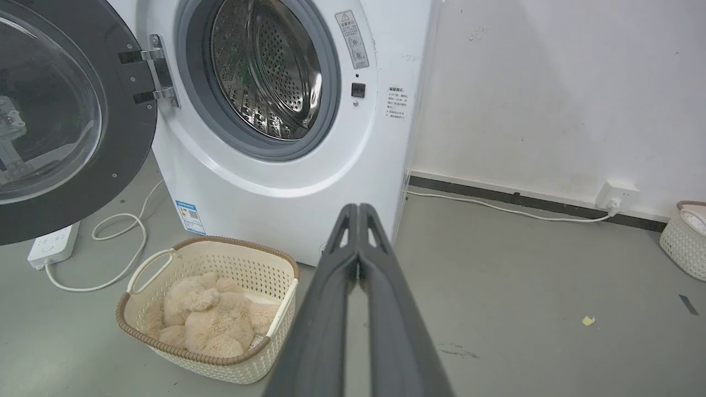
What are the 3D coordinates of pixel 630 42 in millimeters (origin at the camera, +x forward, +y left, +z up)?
(668, -729, 400)

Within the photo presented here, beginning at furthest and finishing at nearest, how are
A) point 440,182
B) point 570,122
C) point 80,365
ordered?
1. point 440,182
2. point 570,122
3. point 80,365

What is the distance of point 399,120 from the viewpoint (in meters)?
0.427

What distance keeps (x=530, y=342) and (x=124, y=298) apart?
0.820 meters

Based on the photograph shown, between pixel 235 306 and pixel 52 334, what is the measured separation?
443 millimetres

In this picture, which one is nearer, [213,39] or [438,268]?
[213,39]

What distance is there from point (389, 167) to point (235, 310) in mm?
397

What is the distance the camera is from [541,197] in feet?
3.116

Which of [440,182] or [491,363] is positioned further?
[440,182]

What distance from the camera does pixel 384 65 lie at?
39.2 cm

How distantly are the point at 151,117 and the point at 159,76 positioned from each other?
8.3cm

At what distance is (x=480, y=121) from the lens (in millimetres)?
888

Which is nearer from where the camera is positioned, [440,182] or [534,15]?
[534,15]

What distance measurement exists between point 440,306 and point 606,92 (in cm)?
76.3

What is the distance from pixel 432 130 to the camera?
95.3 cm

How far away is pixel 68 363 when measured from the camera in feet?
1.668

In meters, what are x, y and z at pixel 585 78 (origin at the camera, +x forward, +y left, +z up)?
(0.740, -0.659, 0.330)

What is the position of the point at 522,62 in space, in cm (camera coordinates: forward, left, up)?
(76.9, -49.1, 38.2)

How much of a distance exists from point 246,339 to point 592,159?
3.602ft

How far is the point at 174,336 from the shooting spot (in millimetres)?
496

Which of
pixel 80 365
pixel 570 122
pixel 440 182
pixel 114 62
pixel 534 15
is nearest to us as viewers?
pixel 114 62

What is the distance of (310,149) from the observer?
531 millimetres

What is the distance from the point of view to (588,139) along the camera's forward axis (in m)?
0.818
